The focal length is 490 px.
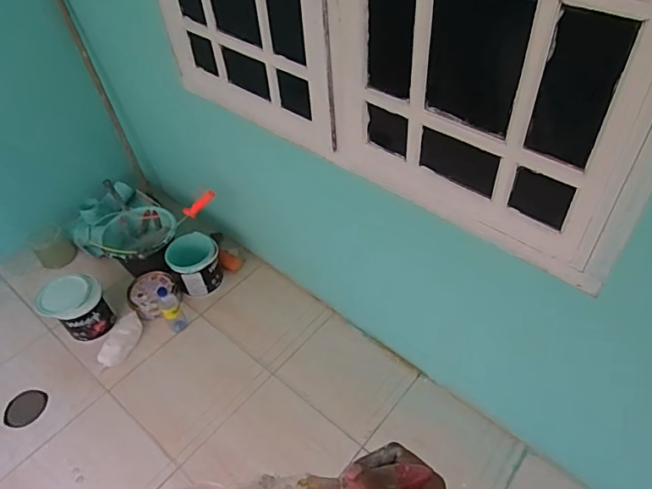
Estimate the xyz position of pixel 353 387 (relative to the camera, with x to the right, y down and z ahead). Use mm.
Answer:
(94, 489, 1660)

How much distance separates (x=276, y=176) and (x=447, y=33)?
1.089 metres

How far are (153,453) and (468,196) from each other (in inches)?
48.95

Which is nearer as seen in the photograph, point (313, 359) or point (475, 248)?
point (475, 248)

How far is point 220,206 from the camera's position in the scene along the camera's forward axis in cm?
207.0

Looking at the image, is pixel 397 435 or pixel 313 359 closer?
pixel 397 435

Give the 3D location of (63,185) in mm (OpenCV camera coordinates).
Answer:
(-1152, -259, 2213)

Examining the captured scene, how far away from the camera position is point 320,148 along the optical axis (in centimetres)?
129.8

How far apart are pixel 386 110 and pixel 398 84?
80mm

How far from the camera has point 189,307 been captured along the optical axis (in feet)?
6.221

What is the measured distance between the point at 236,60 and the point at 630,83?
1003 mm

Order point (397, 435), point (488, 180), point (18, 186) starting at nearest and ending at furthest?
point (488, 180) → point (397, 435) → point (18, 186)

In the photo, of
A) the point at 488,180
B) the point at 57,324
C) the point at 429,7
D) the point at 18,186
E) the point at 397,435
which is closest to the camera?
the point at 429,7

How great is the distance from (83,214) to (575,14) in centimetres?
205.2

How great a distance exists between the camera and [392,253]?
1.719 meters

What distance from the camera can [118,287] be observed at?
6.636 feet

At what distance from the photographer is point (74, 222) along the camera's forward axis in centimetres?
224.3

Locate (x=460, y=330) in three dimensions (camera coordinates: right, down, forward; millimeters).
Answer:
(469, 299, 1672)

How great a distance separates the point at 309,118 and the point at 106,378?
116.8cm

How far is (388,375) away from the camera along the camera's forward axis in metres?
1.652

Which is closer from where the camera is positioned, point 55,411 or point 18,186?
point 55,411

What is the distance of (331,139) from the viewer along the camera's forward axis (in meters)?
1.245

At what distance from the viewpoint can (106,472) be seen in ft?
5.025
